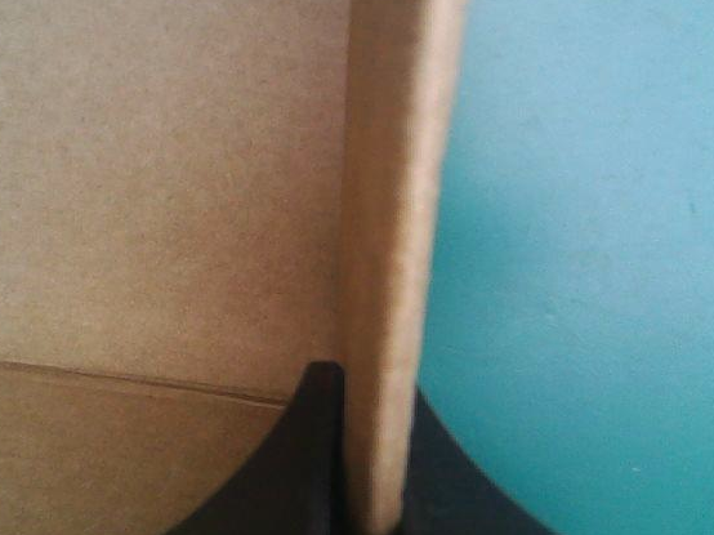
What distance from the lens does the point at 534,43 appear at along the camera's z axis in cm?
16.3

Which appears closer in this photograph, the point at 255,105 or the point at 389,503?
the point at 389,503

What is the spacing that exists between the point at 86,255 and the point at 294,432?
0.415 ft

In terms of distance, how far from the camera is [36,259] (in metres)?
0.193

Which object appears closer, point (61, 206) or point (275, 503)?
point (275, 503)

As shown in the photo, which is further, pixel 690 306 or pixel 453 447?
pixel 690 306

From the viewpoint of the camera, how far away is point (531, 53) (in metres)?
0.164

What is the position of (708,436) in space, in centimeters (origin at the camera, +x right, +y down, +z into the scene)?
(10.0, 4.8, 18.7)

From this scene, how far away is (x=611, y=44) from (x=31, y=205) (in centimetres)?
16.8

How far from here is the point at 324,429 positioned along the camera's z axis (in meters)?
0.093

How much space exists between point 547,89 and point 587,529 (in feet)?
0.426

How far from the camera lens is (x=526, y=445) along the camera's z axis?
0.627 feet

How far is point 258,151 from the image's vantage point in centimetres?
18.1

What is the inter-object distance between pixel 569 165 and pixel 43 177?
0.149 metres

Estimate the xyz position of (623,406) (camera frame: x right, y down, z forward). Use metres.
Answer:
(0.076, 0.040, 0.186)

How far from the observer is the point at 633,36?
16.2 centimetres

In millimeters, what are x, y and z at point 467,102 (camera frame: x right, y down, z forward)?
(29, -44, 168)

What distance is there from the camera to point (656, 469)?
7.50 inches

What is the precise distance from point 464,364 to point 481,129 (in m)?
0.067

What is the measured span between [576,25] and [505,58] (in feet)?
0.063

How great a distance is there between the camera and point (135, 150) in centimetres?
18.3
